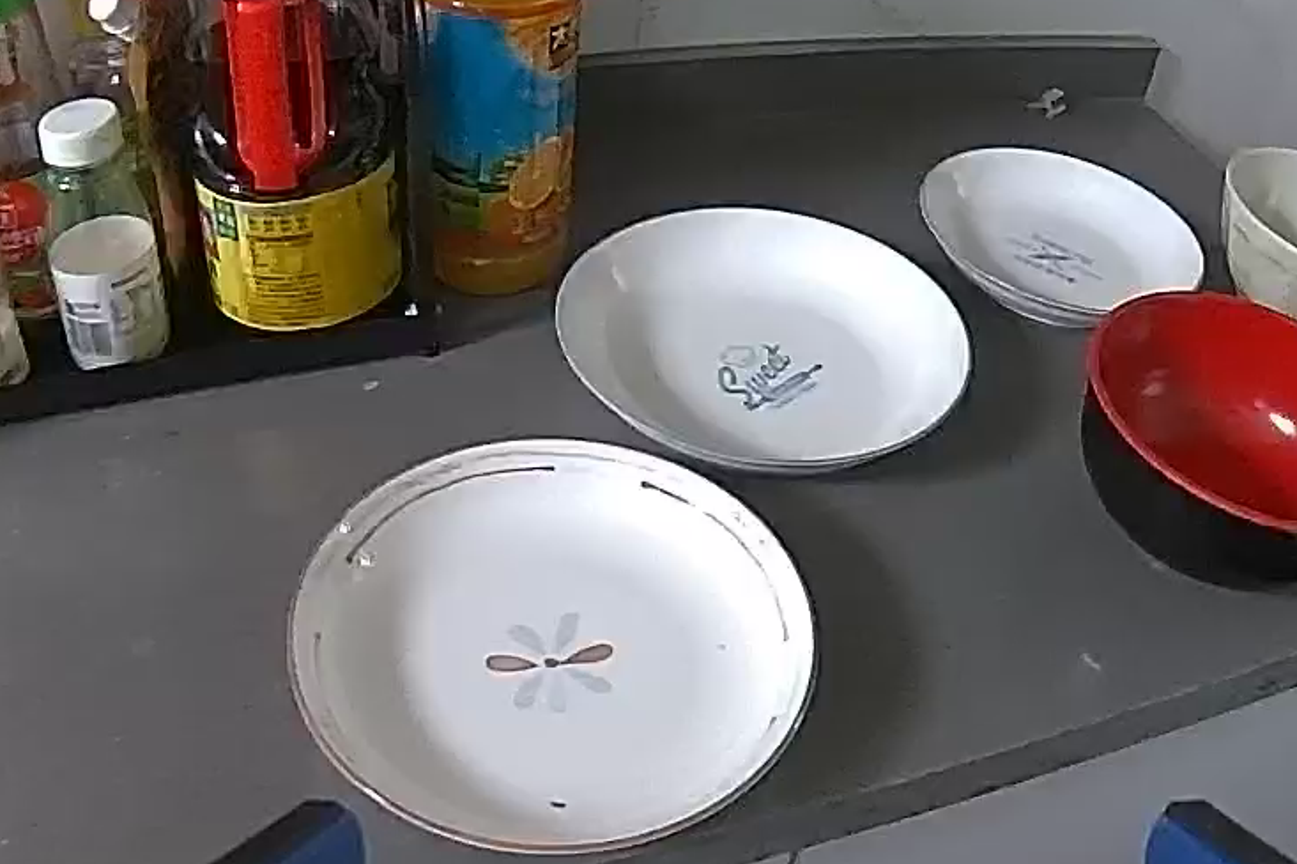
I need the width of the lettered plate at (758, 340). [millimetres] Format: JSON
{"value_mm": 207}
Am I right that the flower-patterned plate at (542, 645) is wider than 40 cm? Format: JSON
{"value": false}
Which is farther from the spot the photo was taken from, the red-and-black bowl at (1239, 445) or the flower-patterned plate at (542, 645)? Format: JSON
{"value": "red-and-black bowl"}
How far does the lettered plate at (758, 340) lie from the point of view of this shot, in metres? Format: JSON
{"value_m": 0.694}
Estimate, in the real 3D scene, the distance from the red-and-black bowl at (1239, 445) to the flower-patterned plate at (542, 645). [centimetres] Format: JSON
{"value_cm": 36.9}
